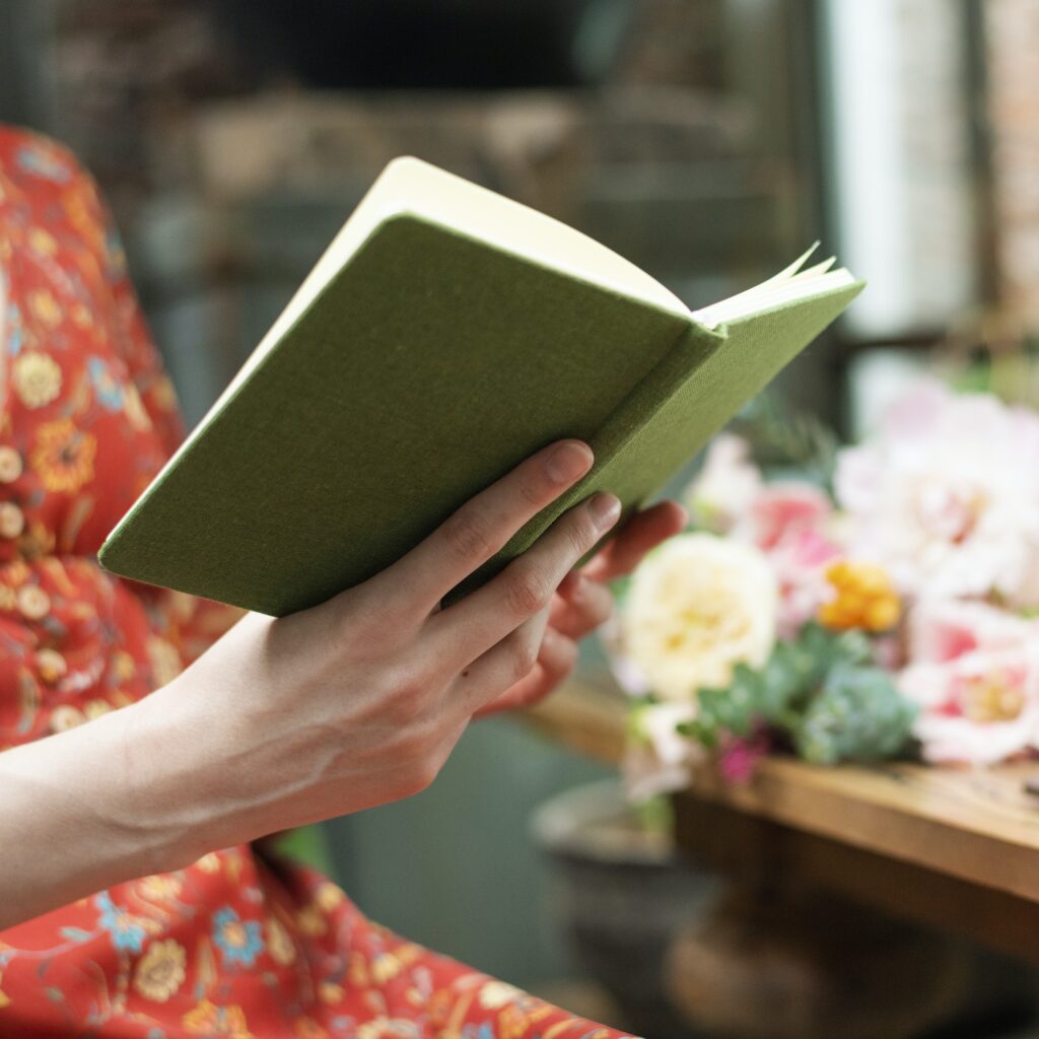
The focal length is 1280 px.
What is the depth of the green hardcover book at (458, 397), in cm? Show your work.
Endpoints: (100, 559), (858, 283)
True span ≈ 31.0 cm
Span in pixels = √((858 − 100)² + (559 − 283)²) = 807 px
Depth = focal length × true span ÷ span in pixels = 1280 × 31.0 ÷ 807 = 49.2 cm
